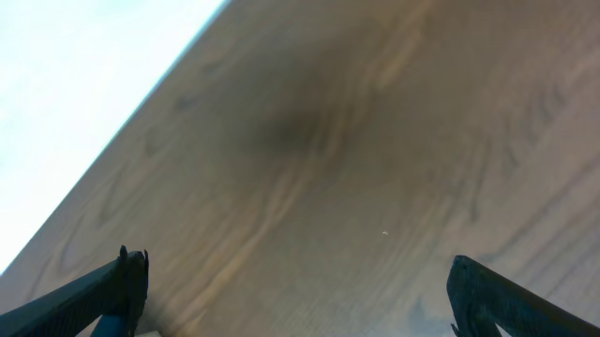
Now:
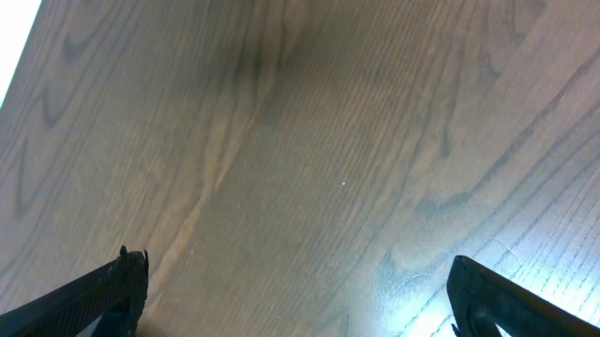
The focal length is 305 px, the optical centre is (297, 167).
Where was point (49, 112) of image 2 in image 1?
[150, 145]
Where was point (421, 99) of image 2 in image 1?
[455, 174]
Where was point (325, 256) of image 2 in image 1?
[362, 296]
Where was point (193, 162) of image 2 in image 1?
[260, 199]
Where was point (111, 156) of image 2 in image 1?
[191, 186]
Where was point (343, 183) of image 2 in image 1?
[385, 232]
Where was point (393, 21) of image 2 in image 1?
[436, 114]
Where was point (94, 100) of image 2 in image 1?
[189, 141]
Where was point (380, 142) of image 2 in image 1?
[419, 203]
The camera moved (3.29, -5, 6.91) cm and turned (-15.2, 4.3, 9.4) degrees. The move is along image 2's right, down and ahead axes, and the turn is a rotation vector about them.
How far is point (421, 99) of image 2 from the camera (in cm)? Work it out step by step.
In image 1: (455, 174)
Lens distortion: small
With the camera's turn undone = (455, 174) rotated by (15.2, -4.3, -9.4) degrees = (425, 69)
Disparity in y = 69 - 99 = -30 px
Pixels from centre = 69 - 167 = -98 px
Depth = (focal length * move down - pixels from centre * move ahead) / disparity = (305 * (-5) - (-98) * 6.91) / (-30) = (-1525 - (-677.18)) / (-30) = -847.82 / (-30) = 28.3 cm
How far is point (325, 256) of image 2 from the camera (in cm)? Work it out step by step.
In image 1: (362, 296)
Lens distortion: small
With the camera's turn undone = (362, 296) rotated by (15.2, -4.3, -9.4) degrees = (347, 198)
Disparity in y = 198 - 256 = -58 px
Pixels from centre = 198 - 167 = 31 px
Depth = (focal length * move down - pixels from centre * move ahead) / disparity = (305 * (-5) - 31 * 6.91) / (-58) = (-1525 - 214.21) / (-58) = -1739.21 / (-58) = 30.0 cm
